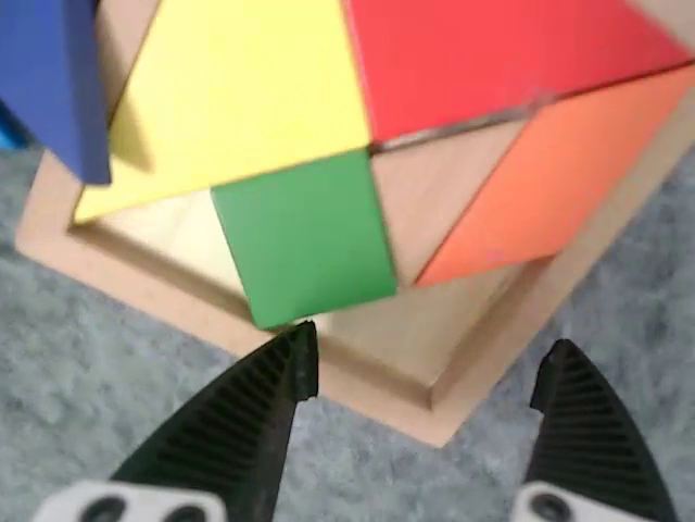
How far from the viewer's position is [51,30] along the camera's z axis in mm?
91

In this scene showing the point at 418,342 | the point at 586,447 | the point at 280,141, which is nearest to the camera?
the point at 586,447

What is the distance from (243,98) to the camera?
0.346 ft

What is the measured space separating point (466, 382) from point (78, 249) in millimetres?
103

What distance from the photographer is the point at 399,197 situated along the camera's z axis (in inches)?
4.53

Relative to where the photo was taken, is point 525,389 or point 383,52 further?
point 525,389

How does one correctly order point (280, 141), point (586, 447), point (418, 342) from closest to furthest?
point (586, 447) → point (280, 141) → point (418, 342)

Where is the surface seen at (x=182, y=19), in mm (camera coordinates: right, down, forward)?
(-32, -48, 100)

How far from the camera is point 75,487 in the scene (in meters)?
0.07

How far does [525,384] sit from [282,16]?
4.66 inches

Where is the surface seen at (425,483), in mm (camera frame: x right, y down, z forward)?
(27, 73, 158)

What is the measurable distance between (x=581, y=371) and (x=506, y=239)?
1.31 inches

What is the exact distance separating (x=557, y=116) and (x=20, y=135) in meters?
0.12

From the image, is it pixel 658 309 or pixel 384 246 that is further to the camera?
pixel 658 309

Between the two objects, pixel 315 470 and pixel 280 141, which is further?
pixel 315 470

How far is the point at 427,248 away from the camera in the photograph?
12.0cm

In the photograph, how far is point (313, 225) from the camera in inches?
4.56

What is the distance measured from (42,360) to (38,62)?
8.5cm

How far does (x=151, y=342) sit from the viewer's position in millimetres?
136

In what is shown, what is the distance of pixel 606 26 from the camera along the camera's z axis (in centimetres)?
10.3

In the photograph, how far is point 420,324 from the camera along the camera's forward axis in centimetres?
13.5

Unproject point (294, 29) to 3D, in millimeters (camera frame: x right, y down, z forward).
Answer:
(-10, -46, 101)

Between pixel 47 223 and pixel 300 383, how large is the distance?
0.07 m
